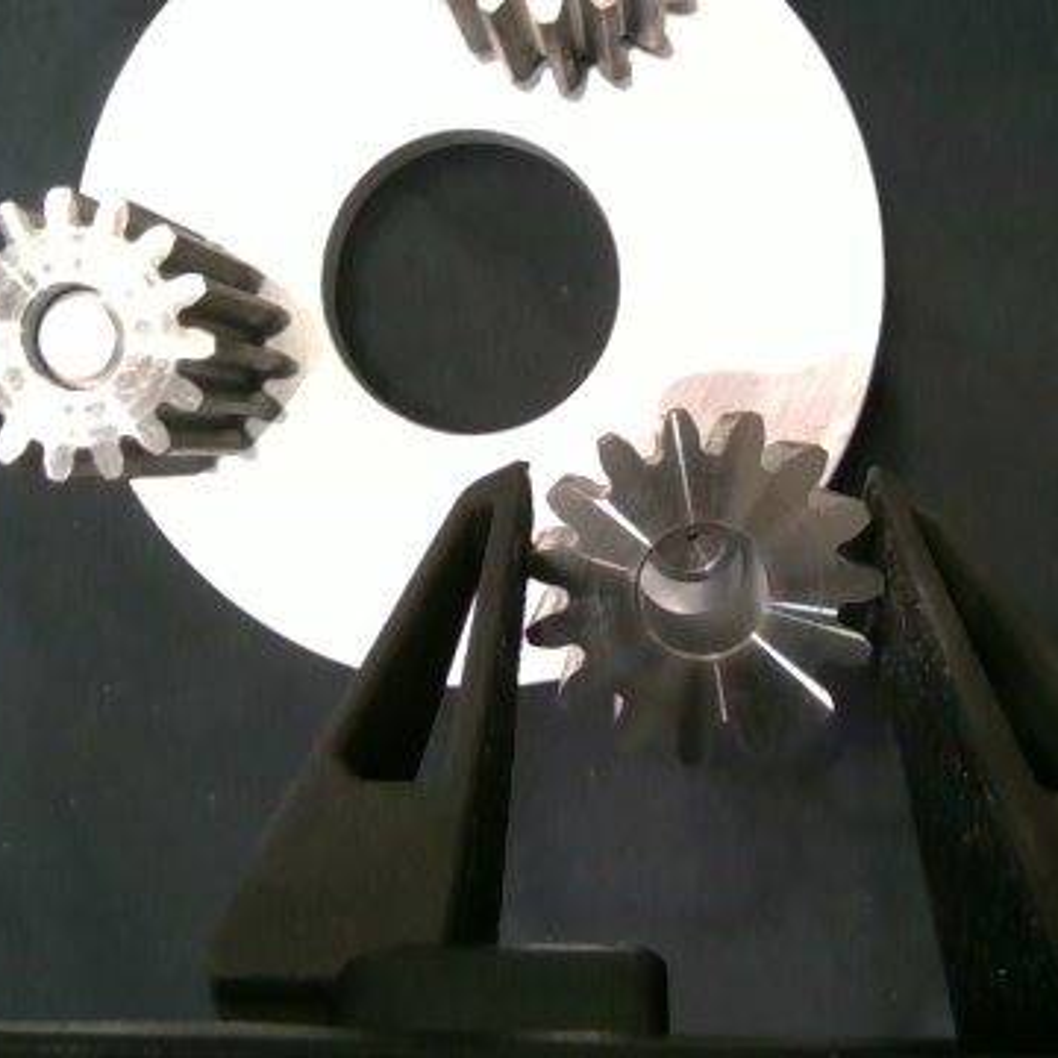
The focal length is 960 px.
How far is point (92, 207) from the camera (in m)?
0.138
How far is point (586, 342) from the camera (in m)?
0.166
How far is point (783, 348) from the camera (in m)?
0.162
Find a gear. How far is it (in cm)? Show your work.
Pixel: (116, 321)
Endpoints: (66, 477), (153, 215)
Size in the image = √((153 - 66)² + (477 - 215)²) = 276 px
True size ≈ 4.1 cm
Distance = focal length × true size / size in the image = 960 × 4.1 / 276 = 14.3 cm
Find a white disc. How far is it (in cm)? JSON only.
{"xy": [277, 92], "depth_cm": 15.9}
